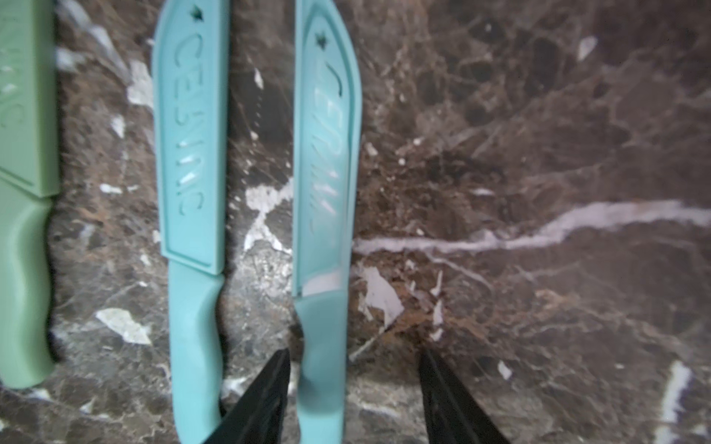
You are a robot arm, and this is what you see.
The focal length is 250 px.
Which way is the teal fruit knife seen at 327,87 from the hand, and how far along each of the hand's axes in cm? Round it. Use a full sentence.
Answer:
To touch the teal fruit knife seen at 327,87, the robot must shift its gripper 1cm left, 9cm up and 2cm forward.
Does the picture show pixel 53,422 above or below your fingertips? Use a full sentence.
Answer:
Pixel 53,422 appears below the fingertips in the picture.
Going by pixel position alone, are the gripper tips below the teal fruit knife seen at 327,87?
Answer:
Yes.
